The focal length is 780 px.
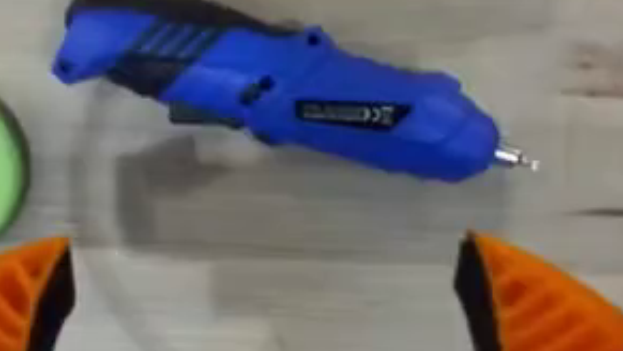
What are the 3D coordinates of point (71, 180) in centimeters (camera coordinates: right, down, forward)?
(-11.7, 0.3, 37.5)

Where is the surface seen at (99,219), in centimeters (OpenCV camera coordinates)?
(-10.5, 2.2, 37.9)

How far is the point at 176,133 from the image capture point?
1.245 ft

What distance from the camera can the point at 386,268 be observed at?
40.2 centimetres

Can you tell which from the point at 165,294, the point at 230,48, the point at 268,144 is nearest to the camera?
the point at 230,48

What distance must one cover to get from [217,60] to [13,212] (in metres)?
0.126

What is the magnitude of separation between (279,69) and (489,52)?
0.393 feet

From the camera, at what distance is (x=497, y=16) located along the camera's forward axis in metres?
0.395

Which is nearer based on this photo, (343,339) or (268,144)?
(268,144)

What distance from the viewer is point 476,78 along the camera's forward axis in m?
0.397

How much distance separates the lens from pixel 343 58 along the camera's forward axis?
0.343 metres

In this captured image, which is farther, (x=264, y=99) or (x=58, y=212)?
(x=58, y=212)

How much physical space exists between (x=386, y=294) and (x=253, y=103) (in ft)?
0.427

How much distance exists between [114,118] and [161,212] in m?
0.051

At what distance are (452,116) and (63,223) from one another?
0.192 m

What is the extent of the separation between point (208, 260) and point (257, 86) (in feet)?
0.333

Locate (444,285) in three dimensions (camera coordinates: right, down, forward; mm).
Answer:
(68, 57, 408)

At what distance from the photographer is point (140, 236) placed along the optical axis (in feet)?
1.256

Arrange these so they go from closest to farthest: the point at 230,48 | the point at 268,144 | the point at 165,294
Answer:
1. the point at 230,48
2. the point at 268,144
3. the point at 165,294

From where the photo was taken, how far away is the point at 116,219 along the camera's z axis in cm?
38.0

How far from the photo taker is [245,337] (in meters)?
0.397

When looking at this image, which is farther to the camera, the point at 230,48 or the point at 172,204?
the point at 172,204

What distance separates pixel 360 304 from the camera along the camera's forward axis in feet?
1.322
